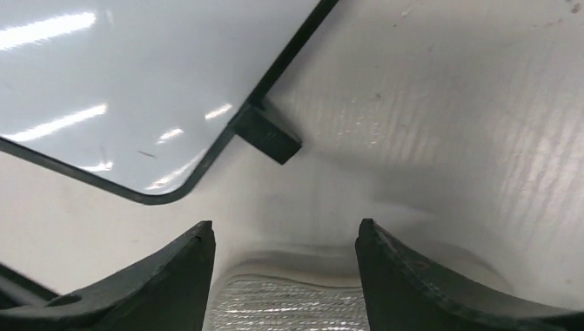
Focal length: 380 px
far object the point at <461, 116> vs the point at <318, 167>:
The point at <318, 167>.
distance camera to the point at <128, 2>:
20.8 centimetres.
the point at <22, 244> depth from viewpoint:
27.5 centimetres.
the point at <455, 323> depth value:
6.1 centimetres.
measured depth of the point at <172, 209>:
21.1 centimetres.
